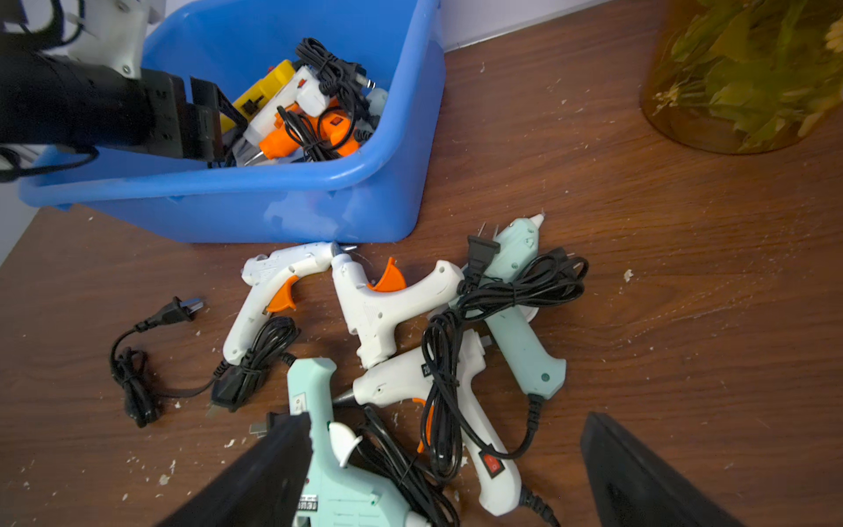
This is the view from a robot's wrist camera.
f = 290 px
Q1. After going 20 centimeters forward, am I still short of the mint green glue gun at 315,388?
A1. Nope.

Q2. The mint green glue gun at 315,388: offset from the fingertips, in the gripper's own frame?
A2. The hand-frame displacement from the fingertips to the mint green glue gun at 315,388 is 9.7 centimeters left, 9.1 centimeters down and 10.0 centimeters forward.

